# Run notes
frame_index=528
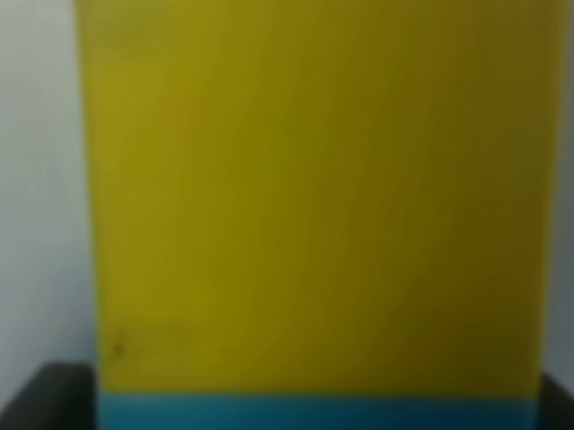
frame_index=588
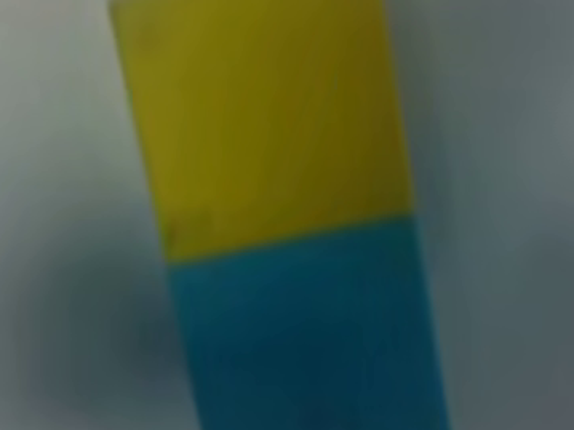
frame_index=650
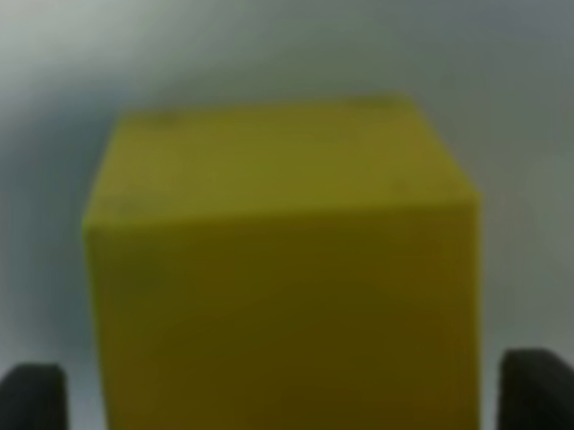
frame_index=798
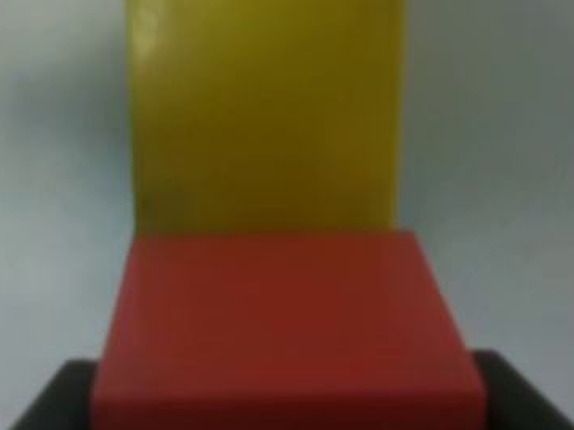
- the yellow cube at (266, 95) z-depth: 143 mm.
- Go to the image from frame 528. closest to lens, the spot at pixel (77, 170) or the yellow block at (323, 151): The yellow block at (323, 151).
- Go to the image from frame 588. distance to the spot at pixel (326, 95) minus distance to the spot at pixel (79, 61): -28 mm.
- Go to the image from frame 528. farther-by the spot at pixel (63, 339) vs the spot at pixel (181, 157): 45 mm.
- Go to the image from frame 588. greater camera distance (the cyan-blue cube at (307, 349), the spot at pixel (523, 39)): The spot at pixel (523, 39).
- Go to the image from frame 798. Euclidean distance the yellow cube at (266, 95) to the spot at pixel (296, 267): 26 mm.
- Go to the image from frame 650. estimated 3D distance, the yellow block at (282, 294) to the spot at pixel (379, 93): 44 mm.
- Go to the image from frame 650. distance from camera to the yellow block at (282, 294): 100 mm.
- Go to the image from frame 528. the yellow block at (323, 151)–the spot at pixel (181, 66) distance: 15 mm.
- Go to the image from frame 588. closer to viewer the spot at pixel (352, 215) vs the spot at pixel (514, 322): The spot at pixel (352, 215).
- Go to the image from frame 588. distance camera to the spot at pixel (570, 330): 211 mm.
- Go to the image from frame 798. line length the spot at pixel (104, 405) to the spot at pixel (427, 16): 98 mm.
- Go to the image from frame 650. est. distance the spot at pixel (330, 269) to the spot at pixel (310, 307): 5 mm.
